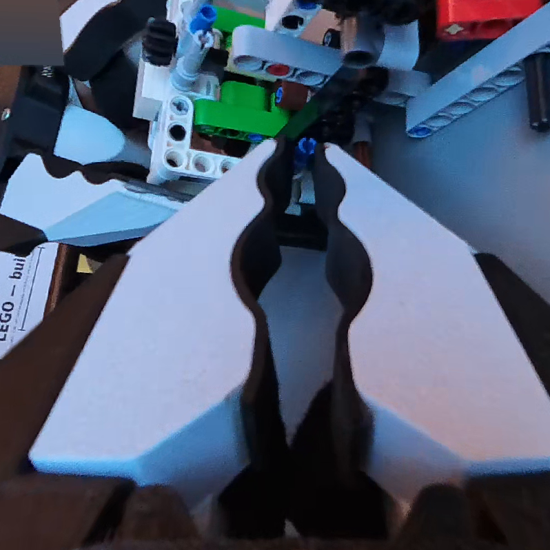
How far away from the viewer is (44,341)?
3.29 inches

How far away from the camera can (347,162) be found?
11.8 cm

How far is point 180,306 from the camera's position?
8.7cm

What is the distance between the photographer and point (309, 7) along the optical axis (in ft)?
0.377

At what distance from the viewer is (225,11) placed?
0.146 metres

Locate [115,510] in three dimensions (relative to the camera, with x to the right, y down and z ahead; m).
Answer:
(-0.017, 0.025, 0.065)

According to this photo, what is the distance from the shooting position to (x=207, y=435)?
72mm

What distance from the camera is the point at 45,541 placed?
0.062 metres

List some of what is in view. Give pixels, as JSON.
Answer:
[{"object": "small blue pin", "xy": [305, 148]}]

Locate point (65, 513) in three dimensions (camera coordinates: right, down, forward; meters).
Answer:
(-0.022, 0.024, 0.064)

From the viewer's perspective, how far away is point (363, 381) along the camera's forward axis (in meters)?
0.075
